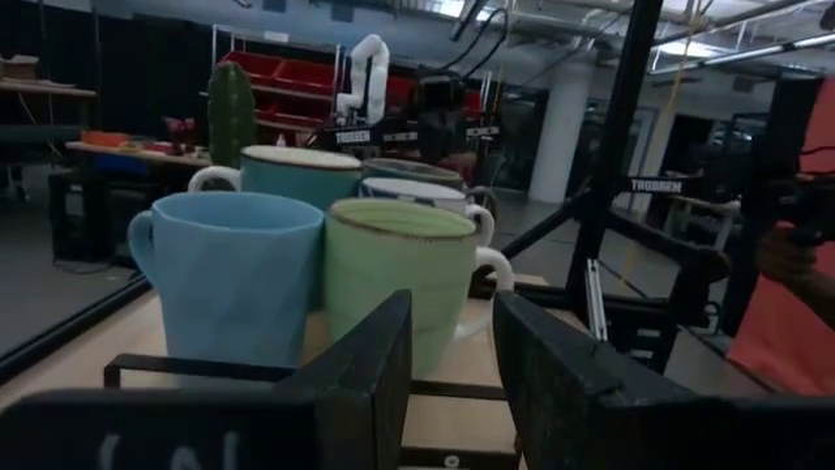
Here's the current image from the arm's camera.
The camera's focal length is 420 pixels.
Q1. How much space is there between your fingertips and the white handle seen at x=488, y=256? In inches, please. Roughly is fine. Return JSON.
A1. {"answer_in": 6}

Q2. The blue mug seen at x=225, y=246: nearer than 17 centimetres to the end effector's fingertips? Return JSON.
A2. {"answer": true}

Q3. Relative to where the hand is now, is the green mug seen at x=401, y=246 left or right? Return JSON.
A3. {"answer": "left"}

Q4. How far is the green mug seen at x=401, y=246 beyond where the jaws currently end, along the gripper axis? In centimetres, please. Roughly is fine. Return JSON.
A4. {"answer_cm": 10}

